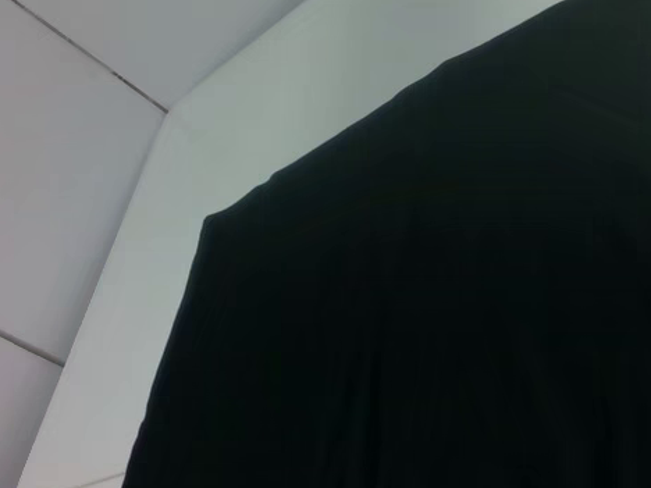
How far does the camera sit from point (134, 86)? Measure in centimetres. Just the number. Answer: 127.8
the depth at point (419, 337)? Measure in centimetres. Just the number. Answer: 54.1
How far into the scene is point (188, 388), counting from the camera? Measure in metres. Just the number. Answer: 0.748
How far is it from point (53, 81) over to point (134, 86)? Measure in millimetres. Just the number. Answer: 121
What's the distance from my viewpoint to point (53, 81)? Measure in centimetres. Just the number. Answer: 119.8
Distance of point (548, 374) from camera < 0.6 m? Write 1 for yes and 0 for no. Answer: 1
